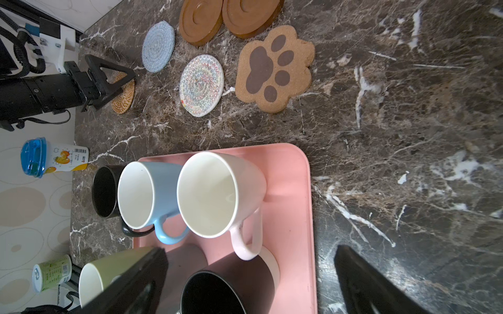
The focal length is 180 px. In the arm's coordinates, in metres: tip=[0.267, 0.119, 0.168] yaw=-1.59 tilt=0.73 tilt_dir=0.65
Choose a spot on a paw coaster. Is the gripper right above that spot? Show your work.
Paw coaster: pixel (273, 77)
Where the gripper would land: (306, 206)
Error right in the image ≈ -0.041 m
Error up in the image ≈ 0.171 m
Image right, in the arm's axes = (cos(yaw), sin(yaw)) = (cos(-1.59), sin(-1.59)) = (-0.019, -1.000)
Image up, in the arm's axes = (-sin(yaw), cos(yaw)) = (1.000, -0.019)
Move = error right × image right + error up × image up = -0.041 × (-0.019, -1.000) + 0.171 × (1.000, -0.019) = (0.172, 0.038) m
New position = tip + move = (0.267, 0.119) + (0.172, 0.038) = (0.439, 0.157) m
Distance to move = √(0.172² + 0.038²) = 0.176 m
Lined up (within 0.02 m)? 0.176 ≥ 0.02, so no
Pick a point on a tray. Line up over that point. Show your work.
Tray: pixel (280, 159)
Where the gripper would land: (306, 206)
Error right in the image ≈ -0.034 m
Error up in the image ≈ 0.058 m
Image right, in the arm's axes = (cos(yaw), sin(yaw)) = (cos(-1.59), sin(-1.59)) = (-0.019, -1.000)
Image up, in the arm's axes = (-sin(yaw), cos(yaw)) = (1.000, -0.019)
Move = error right × image right + error up × image up = -0.034 × (-0.019, -1.000) + 0.058 × (1.000, -0.019) = (0.059, 0.033) m
New position = tip + move = (0.267, 0.119) + (0.059, 0.033) = (0.326, 0.152) m
Distance to move = √(0.059² + 0.033²) = 0.068 m
Lined up to begin with (within 0.02 m)? 0.068 ≥ 0.02, so no
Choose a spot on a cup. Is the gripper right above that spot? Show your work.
Cup: pixel (222, 180)
Where the gripper would land: (306, 206)
Error right in the image ≈ -0.102 m
Error up in the image ≈ 0.031 m
Image right, in the arm's axes = (cos(yaw), sin(yaw)) = (cos(-1.59), sin(-1.59)) = (-0.019, -1.000)
Image up, in the arm's axes = (-sin(yaw), cos(yaw)) = (1.000, -0.019)
Move = error right × image right + error up × image up = -0.102 × (-0.019, -1.000) + 0.031 × (1.000, -0.019) = (0.033, 0.101) m
New position = tip + move = (0.267, 0.119) + (0.033, 0.101) = (0.300, 0.220) m
Distance to move = √(0.033² + 0.101²) = 0.106 m
Lined up (within 0.02 m)? 0.106 ≥ 0.02, so no
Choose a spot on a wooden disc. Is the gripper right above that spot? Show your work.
Wooden disc: pixel (200, 22)
Where the gripper would land: (306, 206)
Error right in the image ≈ -0.185 m
Error up in the image ≈ 0.307 m
Image right, in the arm's axes = (cos(yaw), sin(yaw)) = (cos(-1.59), sin(-1.59)) = (-0.019, -1.000)
Image up, in the arm's axes = (-sin(yaw), cos(yaw)) = (1.000, -0.019)
Move = error right × image right + error up × image up = -0.185 × (-0.019, -1.000) + 0.307 × (1.000, -0.019) = (0.311, 0.179) m
New position = tip + move = (0.267, 0.119) + (0.311, 0.179) = (0.578, 0.298) m
Distance to move = √(0.311² + 0.179²) = 0.359 m
Lined up (within 0.02 m)? 0.359 ≥ 0.02, so no
